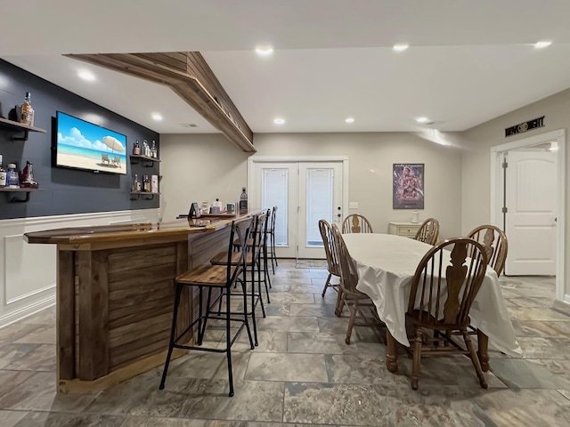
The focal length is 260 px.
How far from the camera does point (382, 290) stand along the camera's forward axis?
1773mm

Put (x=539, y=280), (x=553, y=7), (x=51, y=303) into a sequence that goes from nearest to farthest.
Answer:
(x=553, y=7), (x=51, y=303), (x=539, y=280)

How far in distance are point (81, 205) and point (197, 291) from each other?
7.63ft

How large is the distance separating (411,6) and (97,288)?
2.37 meters

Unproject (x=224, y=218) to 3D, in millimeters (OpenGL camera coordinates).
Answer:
(-620, -50, -2643)

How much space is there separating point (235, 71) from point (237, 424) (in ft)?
9.47

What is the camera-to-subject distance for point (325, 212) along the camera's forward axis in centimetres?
506

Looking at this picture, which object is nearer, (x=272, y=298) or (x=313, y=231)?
(x=272, y=298)

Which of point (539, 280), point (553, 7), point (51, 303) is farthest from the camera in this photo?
point (539, 280)

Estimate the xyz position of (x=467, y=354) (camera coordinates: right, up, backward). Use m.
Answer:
(1.19, -0.93, -1.68)

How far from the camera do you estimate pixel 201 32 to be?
61.2 inches

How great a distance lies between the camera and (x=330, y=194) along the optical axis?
5035 mm

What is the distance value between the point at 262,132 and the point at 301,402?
4365 mm

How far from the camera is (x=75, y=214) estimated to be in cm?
319

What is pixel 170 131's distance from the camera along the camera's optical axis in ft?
15.8

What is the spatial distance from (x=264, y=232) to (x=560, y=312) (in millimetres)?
3440

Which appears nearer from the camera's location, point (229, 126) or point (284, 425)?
point (284, 425)

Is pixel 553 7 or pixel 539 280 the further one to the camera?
pixel 539 280

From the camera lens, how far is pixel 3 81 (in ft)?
7.65

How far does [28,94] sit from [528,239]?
21.9 feet

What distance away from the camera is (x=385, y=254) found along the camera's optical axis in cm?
226

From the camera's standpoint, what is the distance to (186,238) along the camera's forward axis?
190 centimetres

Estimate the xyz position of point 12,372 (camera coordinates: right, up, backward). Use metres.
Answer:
(-1.90, -1.11, -1.79)
